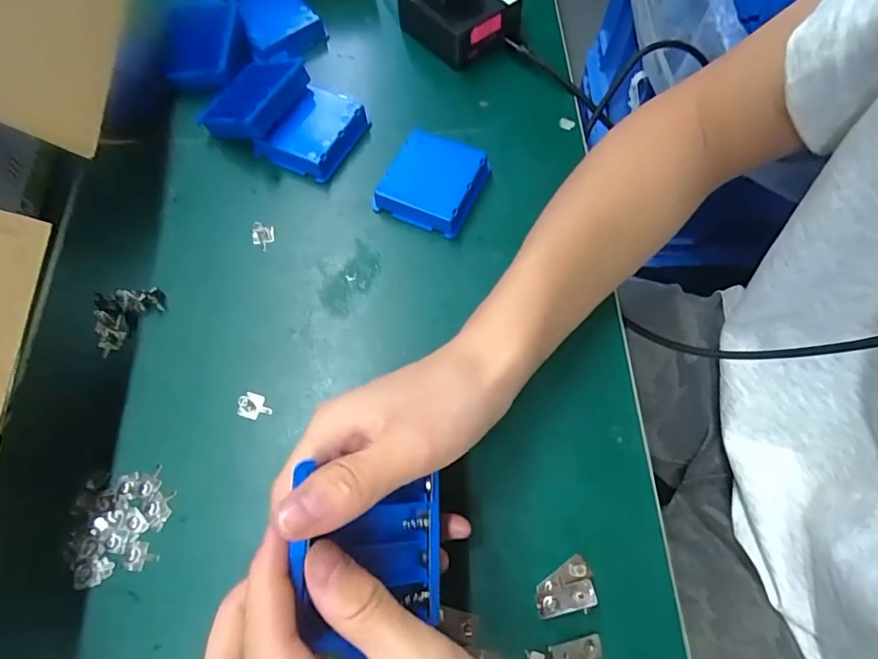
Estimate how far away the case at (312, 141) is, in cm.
37.7
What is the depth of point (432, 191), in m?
0.346
